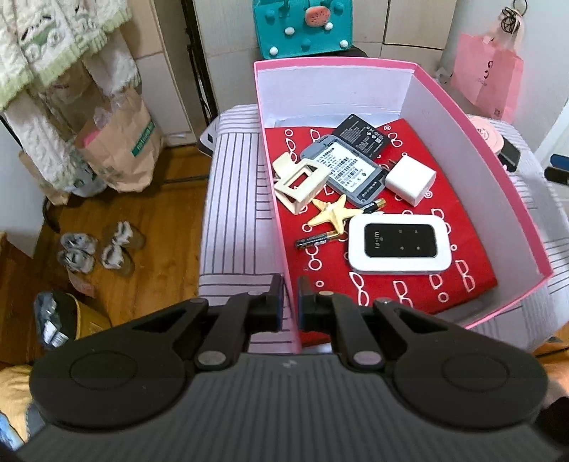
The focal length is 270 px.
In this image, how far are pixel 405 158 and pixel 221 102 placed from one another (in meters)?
0.944

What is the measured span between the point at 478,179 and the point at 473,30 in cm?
106.2

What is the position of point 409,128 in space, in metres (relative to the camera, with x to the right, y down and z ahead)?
(0.164, -0.122, 0.315)

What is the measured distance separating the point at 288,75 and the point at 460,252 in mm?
266

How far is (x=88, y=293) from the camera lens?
2.701ft

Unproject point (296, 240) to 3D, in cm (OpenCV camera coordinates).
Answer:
(0.9, 1.9, 24.4)

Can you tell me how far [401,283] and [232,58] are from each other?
0.946m

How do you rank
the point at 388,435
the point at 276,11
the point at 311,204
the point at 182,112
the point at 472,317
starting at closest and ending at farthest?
the point at 388,435, the point at 472,317, the point at 311,204, the point at 276,11, the point at 182,112

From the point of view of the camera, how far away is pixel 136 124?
2.771 feet

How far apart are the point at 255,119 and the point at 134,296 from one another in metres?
0.888

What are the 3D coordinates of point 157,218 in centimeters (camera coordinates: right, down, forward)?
(-57.4, -0.7, 107.1)

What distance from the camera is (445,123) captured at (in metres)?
0.244

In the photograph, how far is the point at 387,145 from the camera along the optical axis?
1.007 ft

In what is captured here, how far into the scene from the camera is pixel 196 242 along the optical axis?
3.285ft

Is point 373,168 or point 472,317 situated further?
point 373,168

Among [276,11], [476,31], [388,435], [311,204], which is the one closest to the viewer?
[388,435]

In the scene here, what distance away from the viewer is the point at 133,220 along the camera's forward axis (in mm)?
1071

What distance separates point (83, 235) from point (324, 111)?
1.192m

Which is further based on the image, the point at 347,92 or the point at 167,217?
the point at 167,217

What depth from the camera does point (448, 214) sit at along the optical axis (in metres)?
0.243

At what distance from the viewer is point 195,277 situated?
930 millimetres

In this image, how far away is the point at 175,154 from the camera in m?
1.237

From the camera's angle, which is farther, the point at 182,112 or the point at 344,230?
the point at 182,112
